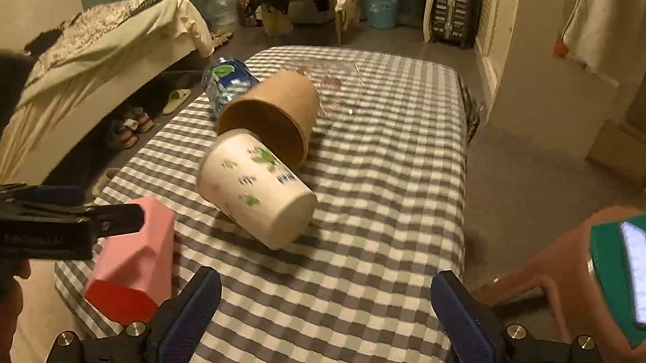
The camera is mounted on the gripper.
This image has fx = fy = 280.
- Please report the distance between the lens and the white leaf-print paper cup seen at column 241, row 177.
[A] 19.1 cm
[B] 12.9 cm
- A
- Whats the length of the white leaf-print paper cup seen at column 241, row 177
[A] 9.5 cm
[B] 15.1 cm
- A
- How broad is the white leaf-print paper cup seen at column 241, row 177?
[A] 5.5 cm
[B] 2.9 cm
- A
